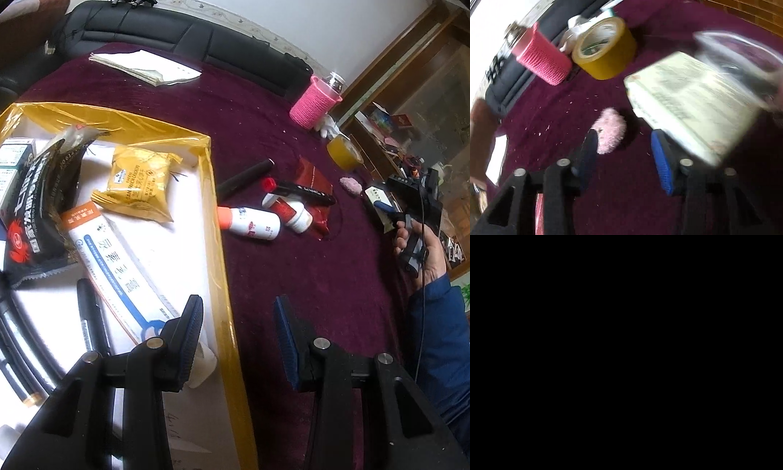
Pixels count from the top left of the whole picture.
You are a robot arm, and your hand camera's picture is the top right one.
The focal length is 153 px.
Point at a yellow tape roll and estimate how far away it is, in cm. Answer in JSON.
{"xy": [604, 54], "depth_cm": 23.1}
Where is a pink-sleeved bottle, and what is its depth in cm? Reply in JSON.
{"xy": [543, 58], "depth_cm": 29.0}
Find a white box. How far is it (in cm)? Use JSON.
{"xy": [686, 100], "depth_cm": 11.1}
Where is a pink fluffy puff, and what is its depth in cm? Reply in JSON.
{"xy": [610, 133], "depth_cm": 17.6}
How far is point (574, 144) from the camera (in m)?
0.231
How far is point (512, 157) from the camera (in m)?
0.331
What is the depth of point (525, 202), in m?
0.047
